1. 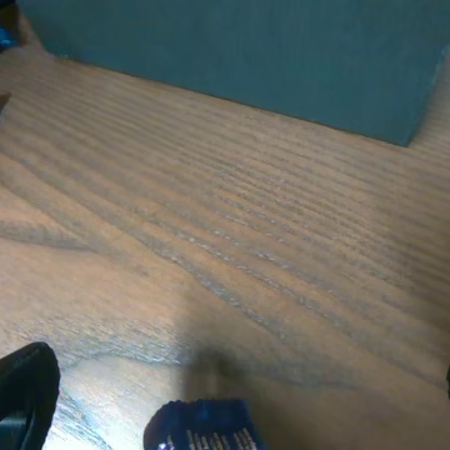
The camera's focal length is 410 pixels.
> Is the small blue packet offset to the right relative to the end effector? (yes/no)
no
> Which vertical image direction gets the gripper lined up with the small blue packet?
down
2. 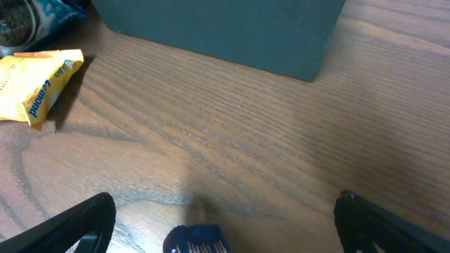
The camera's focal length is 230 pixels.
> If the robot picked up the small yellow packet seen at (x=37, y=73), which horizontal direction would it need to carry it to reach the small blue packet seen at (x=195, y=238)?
right
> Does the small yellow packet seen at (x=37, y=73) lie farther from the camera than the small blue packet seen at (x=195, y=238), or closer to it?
farther
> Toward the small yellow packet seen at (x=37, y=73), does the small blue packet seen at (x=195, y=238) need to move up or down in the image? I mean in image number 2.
up
